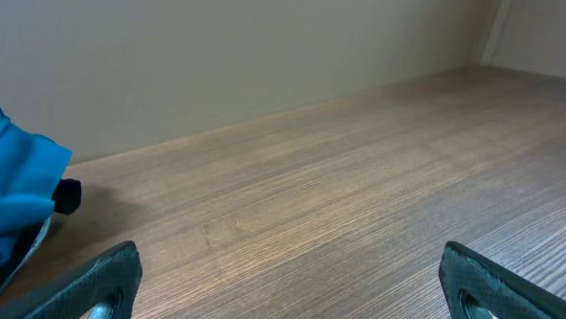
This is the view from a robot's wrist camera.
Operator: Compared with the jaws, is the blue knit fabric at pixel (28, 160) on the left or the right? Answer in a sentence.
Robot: The blue knit fabric at pixel (28, 160) is positioned to the gripper's left.
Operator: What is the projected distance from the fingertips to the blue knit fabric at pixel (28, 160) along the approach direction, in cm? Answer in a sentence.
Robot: Looking down the gripper's axis, the fingertips are behind the blue knit fabric at pixel (28, 160) by 20.2 cm.
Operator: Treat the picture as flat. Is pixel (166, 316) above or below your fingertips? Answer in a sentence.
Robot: In the picture, pixel (166, 316) is below the fingertips.
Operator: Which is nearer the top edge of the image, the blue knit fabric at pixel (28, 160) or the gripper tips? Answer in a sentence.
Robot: The blue knit fabric at pixel (28, 160) is closer to the top edge than the gripper tips.
